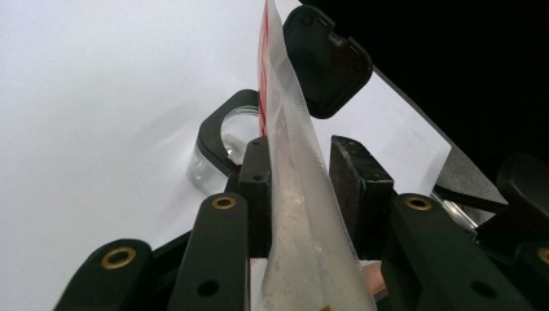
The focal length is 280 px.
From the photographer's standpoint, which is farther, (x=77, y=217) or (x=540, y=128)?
(x=540, y=128)

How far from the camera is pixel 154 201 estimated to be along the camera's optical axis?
0.25m

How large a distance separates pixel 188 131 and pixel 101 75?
0.334 feet

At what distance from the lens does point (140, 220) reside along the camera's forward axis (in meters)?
0.24

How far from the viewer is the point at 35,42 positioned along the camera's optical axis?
0.27m

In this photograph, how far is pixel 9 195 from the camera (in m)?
0.21

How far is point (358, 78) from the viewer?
0.646 feet

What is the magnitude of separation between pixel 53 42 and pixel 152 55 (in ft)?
0.29

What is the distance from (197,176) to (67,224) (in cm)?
10.7

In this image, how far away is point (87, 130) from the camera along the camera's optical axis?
10.07 inches

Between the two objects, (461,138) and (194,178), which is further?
(461,138)

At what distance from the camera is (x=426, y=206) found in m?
0.07

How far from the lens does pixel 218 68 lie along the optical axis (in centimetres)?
33.9

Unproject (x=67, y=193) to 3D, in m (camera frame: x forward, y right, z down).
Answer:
(0.230, -0.171, 0.031)

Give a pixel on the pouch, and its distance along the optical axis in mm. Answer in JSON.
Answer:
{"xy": [291, 214], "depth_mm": 79}

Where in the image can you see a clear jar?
(229, 139)

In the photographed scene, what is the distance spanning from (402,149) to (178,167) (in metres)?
0.30

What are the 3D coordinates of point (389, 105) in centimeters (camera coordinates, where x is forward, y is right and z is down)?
(42.7, 17.4, -7.6)
